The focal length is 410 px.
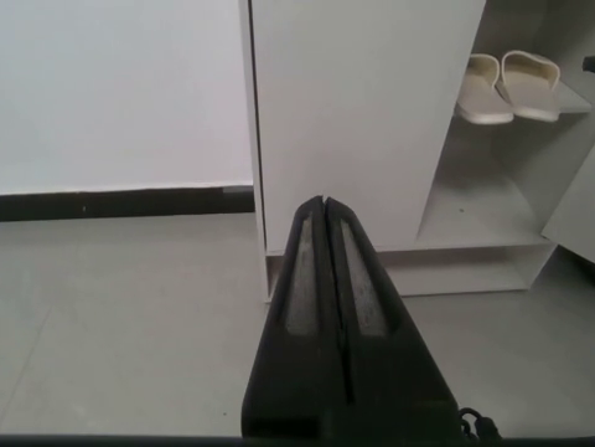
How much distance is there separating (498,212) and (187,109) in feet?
2.149

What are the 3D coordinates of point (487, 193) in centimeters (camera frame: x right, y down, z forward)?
(39.0, -6.3, 83.5)

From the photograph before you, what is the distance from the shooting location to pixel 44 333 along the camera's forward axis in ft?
2.464

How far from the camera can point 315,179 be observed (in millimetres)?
604

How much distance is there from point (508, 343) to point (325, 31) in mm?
662

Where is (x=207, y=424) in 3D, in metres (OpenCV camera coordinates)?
(-0.149, 0.329, 0.651)

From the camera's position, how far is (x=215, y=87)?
789 millimetres

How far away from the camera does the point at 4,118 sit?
0.789 meters

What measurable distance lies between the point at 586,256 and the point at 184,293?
2.479ft

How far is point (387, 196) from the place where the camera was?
641 mm

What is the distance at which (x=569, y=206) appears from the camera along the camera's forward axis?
27.25 inches

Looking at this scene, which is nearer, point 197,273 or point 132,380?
point 132,380

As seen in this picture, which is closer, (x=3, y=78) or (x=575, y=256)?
(x=3, y=78)

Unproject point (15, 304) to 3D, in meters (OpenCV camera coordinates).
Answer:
(-0.570, 0.164, 0.790)

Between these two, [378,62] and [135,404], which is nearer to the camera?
[378,62]

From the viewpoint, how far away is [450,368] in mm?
731

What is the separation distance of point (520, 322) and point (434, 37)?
60.1 centimetres

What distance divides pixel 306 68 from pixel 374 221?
11.29 inches

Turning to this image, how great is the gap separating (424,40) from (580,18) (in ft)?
1.207

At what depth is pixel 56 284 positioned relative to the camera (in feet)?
2.705

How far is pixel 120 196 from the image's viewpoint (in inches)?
36.27

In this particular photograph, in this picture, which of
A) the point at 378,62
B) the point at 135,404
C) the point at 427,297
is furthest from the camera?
the point at 427,297

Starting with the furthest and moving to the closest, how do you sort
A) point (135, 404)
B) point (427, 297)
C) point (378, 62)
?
point (427, 297)
point (135, 404)
point (378, 62)
